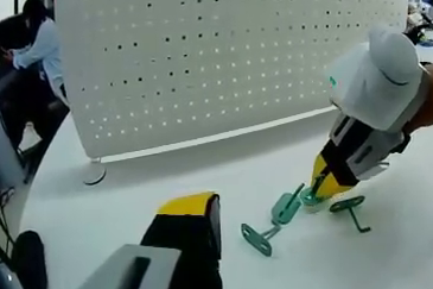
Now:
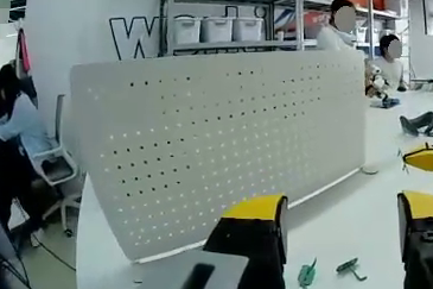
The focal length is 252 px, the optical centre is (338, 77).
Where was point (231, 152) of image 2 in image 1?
[226, 29]
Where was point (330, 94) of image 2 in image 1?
out of view
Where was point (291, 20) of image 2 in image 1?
out of view
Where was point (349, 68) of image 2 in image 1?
out of view
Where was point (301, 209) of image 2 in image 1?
[309, 124]
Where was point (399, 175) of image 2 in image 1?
out of view
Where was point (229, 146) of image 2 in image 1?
[224, 21]
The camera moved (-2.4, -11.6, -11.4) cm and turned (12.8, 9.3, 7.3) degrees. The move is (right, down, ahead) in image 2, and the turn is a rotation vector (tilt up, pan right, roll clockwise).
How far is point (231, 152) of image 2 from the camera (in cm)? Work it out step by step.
In image 1: (226, 29)
Lens distortion: too large to triangulate
Estimated depth ≈ 43.9 cm
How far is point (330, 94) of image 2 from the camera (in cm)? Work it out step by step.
In image 1: out of view, so can't triangulate
Estimated depth ≈ 64.2 cm
